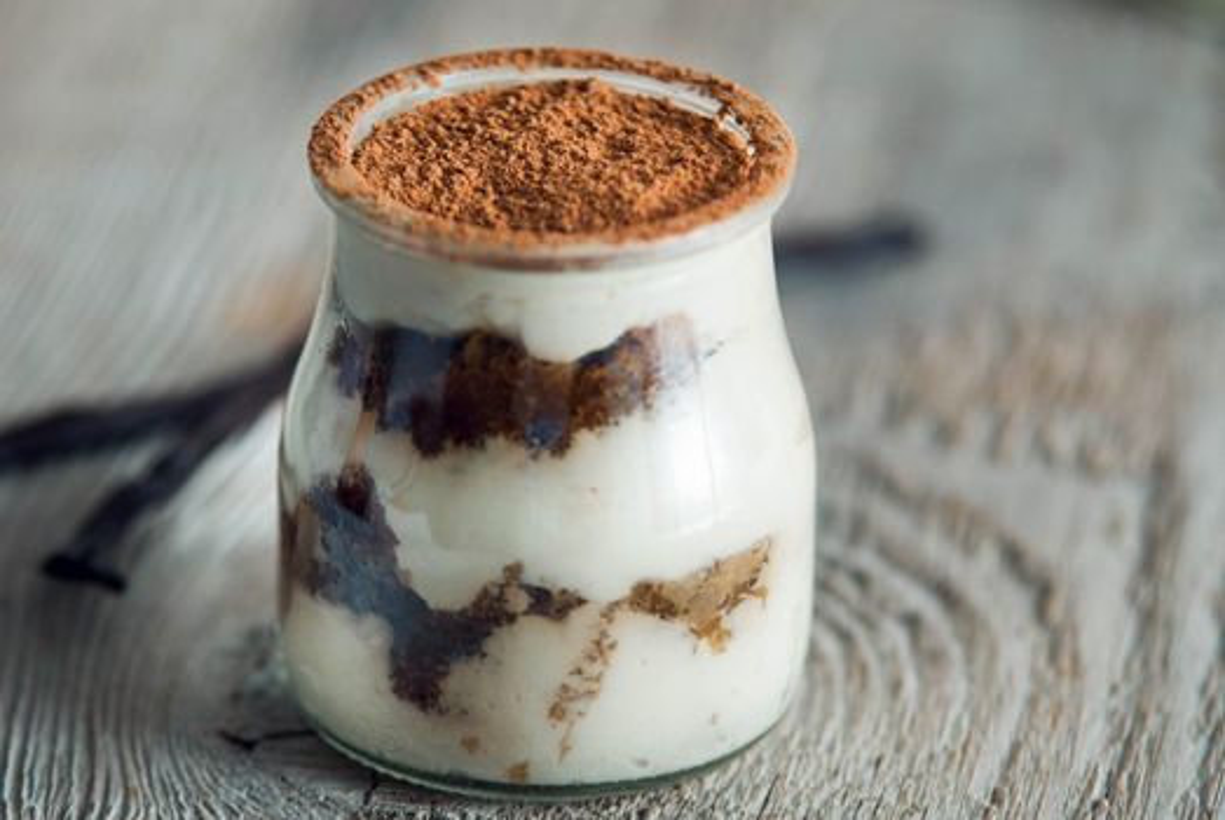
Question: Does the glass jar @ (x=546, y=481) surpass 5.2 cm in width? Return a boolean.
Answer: True

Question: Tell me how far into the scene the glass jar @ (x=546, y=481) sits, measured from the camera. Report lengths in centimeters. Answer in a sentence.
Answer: The glass jar @ (x=546, y=481) is at a depth of 38.2 cm.

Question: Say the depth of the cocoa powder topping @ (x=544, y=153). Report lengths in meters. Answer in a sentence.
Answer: The z-distance from the camera to the cocoa powder topping @ (x=544, y=153) is 0.397 m.

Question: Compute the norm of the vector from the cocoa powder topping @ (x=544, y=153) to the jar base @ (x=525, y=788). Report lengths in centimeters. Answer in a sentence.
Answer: Between the cocoa powder topping @ (x=544, y=153) and the jar base @ (x=525, y=788), the distance is 8.3 cm.

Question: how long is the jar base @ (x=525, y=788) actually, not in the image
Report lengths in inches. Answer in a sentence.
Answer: The real-world length of the jar base @ (x=525, y=788) comes to approximately 2.3 in.

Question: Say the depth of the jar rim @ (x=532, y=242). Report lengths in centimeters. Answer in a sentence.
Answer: The jar rim @ (x=532, y=242) sits 37.2 cm from the camera.

